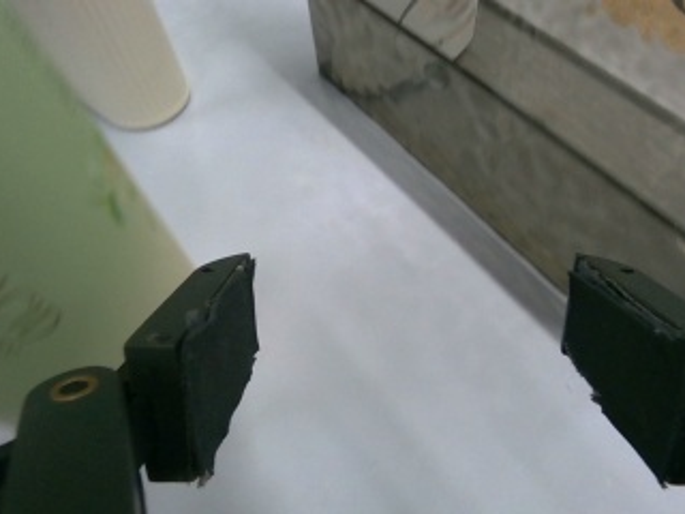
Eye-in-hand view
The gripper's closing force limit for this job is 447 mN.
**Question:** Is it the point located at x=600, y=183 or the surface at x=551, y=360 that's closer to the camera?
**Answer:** the point located at x=600, y=183

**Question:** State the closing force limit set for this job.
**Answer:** The closing force limit is 447 mN.

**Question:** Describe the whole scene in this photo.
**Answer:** A gripper with two worn black jaws is open above a smooth white surface. At the upper right is a grey-brown box-like object with a weathered, wood-like look, and on the left is a pale green object with a cream ribbed one behind it. The view is close up and somewhat blurry.

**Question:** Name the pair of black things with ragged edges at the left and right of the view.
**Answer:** They are the jaws of the gripper.

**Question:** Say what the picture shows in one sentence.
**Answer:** The picture shows an open black gripper over a white surface, with a weathered grey-brown box-like object on one side and pale green and cream objects on the other.

